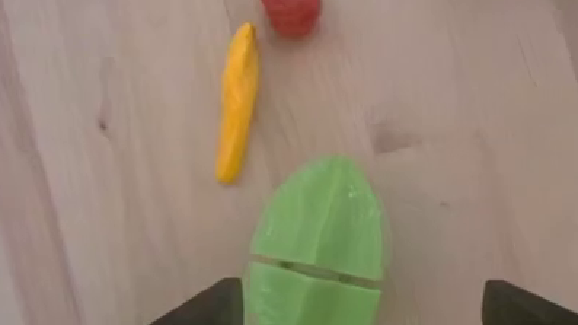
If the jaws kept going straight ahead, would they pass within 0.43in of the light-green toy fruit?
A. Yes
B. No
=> B. No
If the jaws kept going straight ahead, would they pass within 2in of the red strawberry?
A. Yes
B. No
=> B. No
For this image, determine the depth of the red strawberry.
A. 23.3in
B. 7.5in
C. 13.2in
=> B. 7.5in
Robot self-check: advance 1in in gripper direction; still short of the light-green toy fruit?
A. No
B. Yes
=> B. Yes
